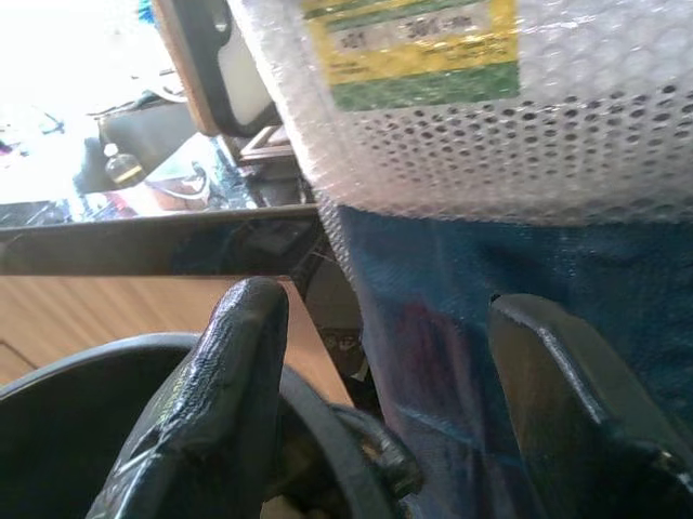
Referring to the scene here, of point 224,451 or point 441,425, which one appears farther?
point 441,425

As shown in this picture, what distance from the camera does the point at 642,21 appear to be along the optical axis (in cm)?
13.7

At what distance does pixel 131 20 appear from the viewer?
0.868m

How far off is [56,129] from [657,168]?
4.059 ft

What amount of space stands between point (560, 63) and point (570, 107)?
1.8cm

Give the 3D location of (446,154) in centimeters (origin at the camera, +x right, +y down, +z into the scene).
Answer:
(4.4, -4.8, 19.9)

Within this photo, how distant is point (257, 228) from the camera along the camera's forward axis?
0.468 m

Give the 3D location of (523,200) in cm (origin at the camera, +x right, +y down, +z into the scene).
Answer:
(8.1, -2.8, 20.4)

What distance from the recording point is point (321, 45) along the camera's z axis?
0.183 meters

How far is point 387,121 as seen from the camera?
19.9 centimetres

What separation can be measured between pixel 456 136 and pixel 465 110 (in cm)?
1.4

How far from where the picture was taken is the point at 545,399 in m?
0.075

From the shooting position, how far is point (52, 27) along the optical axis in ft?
3.109

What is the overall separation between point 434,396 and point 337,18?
27.7cm

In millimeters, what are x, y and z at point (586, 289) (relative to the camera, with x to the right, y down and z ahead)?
(123, 15, 228)

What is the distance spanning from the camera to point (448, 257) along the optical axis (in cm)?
25.5

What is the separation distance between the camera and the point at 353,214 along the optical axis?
0.278 meters

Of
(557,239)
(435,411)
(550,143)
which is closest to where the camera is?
(550,143)

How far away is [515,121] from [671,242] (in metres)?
0.092

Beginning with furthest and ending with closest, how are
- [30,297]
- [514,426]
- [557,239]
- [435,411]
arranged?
[30,297] > [435,411] > [557,239] > [514,426]

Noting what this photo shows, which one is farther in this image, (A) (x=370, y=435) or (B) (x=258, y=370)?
(A) (x=370, y=435)

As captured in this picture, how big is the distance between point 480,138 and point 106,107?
42.62 inches

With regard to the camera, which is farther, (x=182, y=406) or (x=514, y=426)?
(x=514, y=426)
